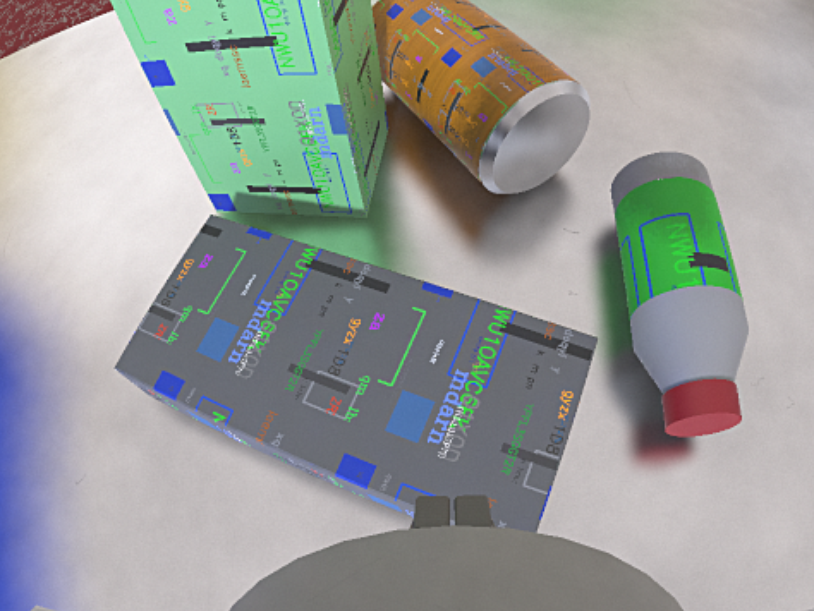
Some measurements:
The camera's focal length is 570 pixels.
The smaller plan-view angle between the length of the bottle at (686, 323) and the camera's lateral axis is 86°.
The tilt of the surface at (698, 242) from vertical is 90°.
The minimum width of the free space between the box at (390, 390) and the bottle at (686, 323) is 1.7cm.
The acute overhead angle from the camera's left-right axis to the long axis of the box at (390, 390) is 23°.
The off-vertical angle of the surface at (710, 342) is 64°.
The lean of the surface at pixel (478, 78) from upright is 59°.
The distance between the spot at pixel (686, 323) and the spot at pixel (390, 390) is 10.9cm.
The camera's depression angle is 61°.
